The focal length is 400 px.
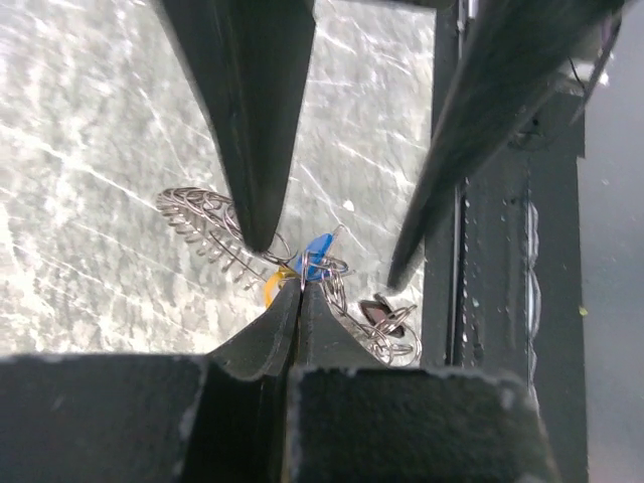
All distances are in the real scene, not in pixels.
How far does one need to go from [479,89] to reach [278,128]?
0.050 m

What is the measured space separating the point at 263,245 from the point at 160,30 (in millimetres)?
330

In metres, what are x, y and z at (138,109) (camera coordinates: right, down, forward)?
(-0.158, -0.116, 0.338)

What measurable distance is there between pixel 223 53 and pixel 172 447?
0.069 m

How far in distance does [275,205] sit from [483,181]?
1.017 feet

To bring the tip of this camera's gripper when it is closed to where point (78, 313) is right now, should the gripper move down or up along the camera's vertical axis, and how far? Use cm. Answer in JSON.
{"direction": "down", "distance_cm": 3.7}

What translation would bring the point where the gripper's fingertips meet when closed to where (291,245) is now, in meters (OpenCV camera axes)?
(-0.019, -0.017, 0.190)

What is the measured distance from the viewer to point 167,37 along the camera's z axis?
35.0 centimetres

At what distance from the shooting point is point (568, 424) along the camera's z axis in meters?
0.344

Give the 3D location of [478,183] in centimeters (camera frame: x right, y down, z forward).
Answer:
(14.8, -5.7, 36.8)

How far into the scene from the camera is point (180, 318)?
1.044ft

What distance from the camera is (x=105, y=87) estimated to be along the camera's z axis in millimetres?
337

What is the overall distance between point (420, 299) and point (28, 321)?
1.043 ft

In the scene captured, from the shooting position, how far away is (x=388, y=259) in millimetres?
348

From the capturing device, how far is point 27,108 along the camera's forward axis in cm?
32.6

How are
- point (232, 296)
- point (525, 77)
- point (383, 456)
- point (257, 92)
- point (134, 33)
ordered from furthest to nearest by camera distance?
point (134, 33) → point (232, 296) → point (257, 92) → point (525, 77) → point (383, 456)

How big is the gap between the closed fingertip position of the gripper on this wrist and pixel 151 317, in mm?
215

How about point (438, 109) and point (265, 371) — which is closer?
point (265, 371)

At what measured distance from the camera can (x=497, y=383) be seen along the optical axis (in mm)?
33

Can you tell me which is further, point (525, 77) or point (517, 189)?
point (517, 189)

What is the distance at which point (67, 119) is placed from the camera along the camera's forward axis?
1.079 ft

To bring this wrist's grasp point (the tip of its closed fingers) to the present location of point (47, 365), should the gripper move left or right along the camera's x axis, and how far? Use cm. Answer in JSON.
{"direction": "left", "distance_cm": 1.8}

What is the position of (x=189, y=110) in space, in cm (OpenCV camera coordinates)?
(-11.5, -11.7, 34.4)

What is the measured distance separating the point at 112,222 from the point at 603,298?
0.444m

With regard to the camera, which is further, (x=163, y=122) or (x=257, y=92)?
(x=163, y=122)

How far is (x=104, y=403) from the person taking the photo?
0.031m

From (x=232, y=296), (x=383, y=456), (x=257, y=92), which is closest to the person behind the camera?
(x=383, y=456)
